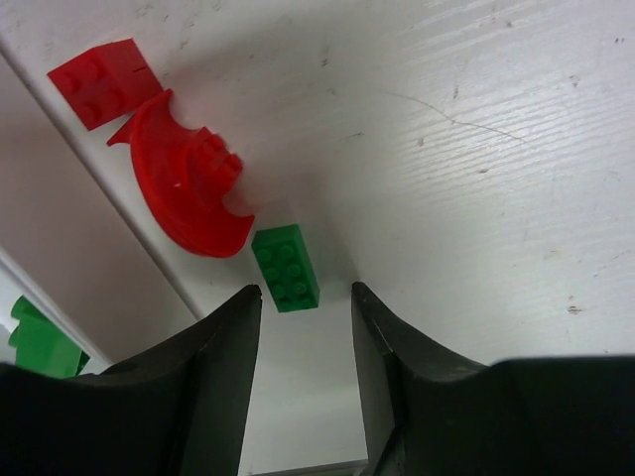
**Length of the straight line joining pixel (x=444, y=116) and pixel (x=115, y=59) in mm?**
90

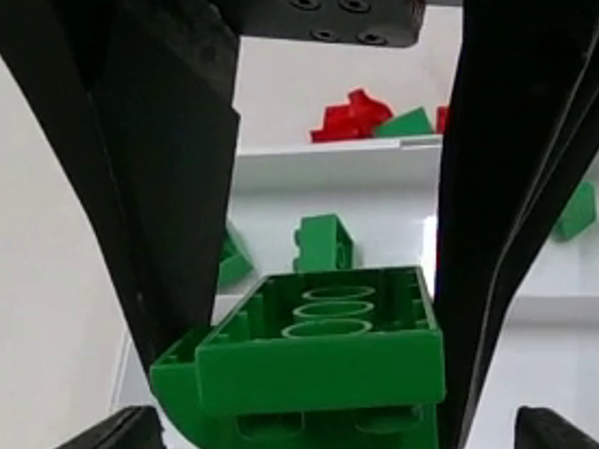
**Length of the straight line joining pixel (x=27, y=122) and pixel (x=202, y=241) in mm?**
475

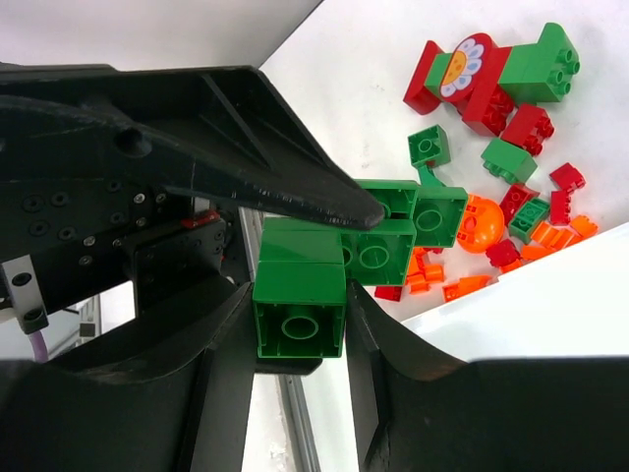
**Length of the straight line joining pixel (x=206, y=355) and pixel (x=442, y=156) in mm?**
324

